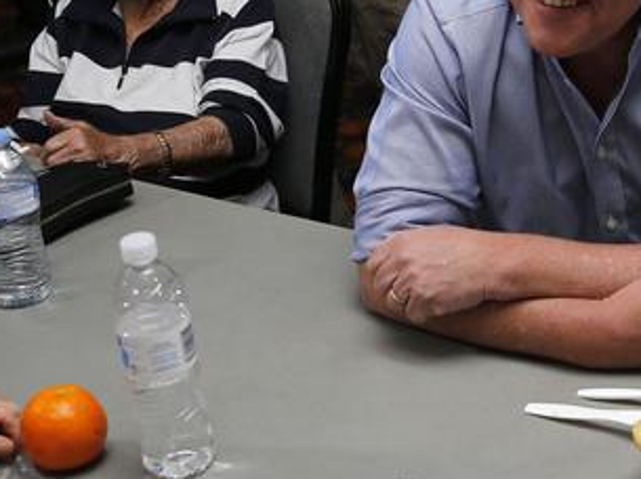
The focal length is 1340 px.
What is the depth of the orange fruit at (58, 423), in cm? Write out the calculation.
Edge pixels: (61, 383), (61, 474)
Physical size ~ 10.0 cm
Size in the image = 474 - 383 = 91 px
Distance from the camera = focal length * physical size / size in the image = 1340 * 10.0 / 91 = 147.3 cm
